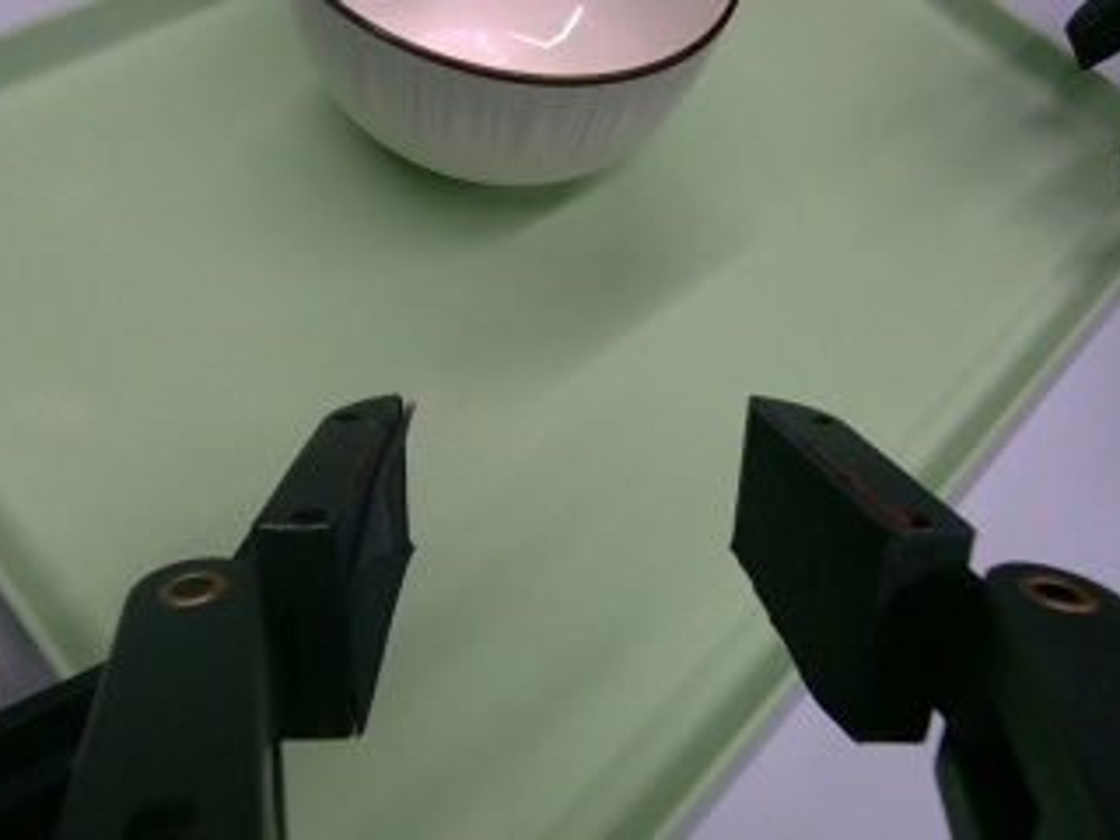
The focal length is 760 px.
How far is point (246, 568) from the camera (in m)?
0.07
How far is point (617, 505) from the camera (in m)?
0.19
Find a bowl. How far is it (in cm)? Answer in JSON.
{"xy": [512, 85], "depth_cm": 16.1}
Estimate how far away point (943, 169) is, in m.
0.27
